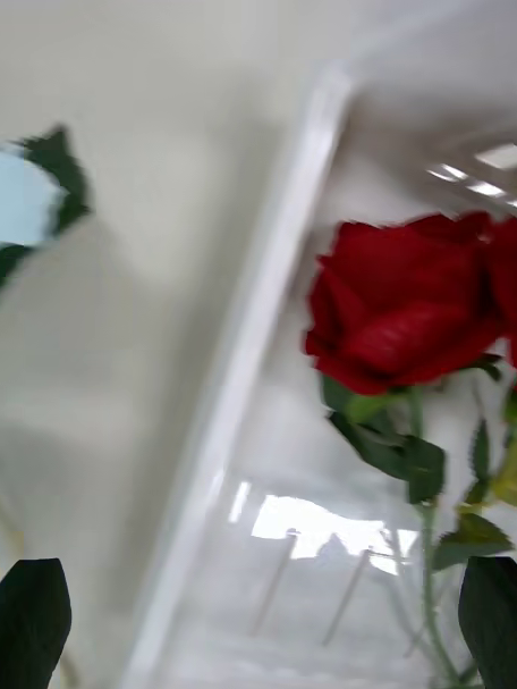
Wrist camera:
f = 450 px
10 inches — is point column 52, row 317 closer than that to the camera? Write 1 for yes and 0 for no.
1
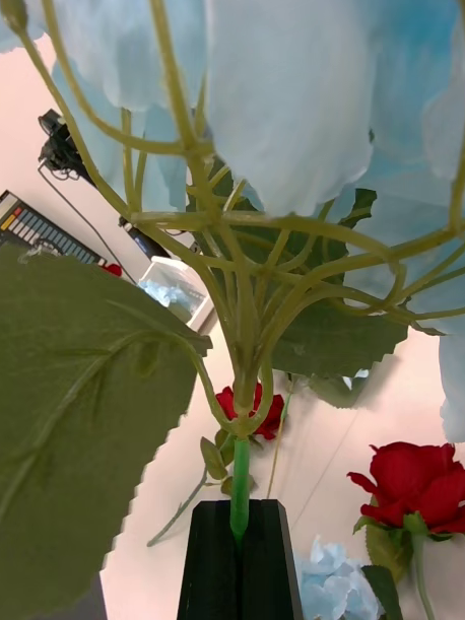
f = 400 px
7.2 inches — is point column 290, row 490 closer than that to the camera? Write 1 for yes and 0 for no.
0
